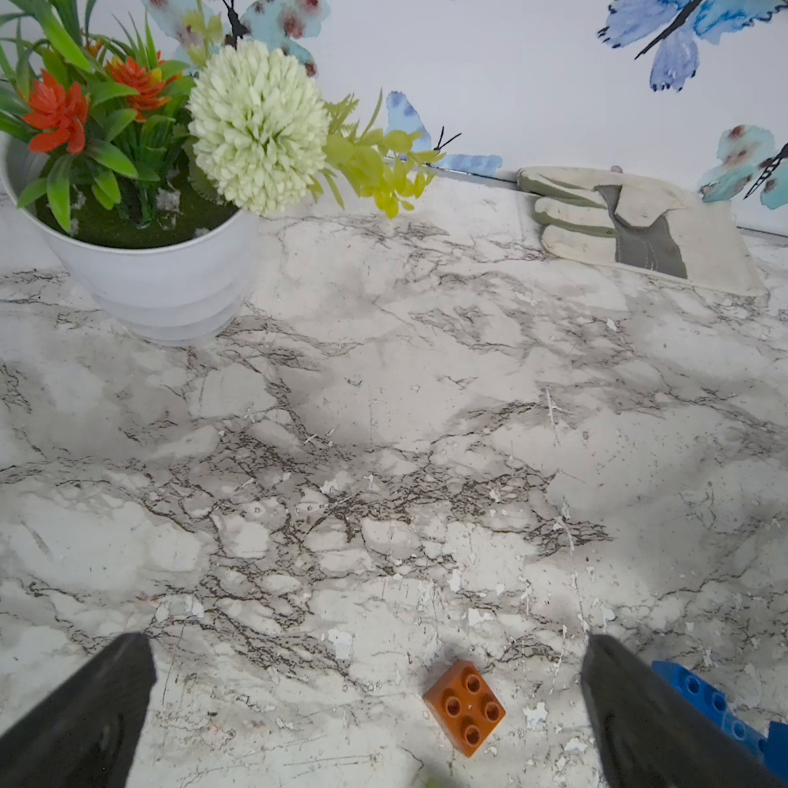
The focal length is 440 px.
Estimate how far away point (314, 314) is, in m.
0.351
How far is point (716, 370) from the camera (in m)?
0.395
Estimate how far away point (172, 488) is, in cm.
28.2
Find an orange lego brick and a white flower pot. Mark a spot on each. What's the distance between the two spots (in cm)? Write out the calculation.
Orange lego brick: pixel (469, 712), depth ≈ 24.2 cm
White flower pot: pixel (176, 291), depth ≈ 24.5 cm
Offset across the image ≈ 27.1 cm
Depth offset = 24.5 - 24.2 = 0.3 cm
Total distance = sqrt(offset across the image^2 + depth offset^2) = sqrt(27.1^2 + 0.3^2) = 27.1 cm
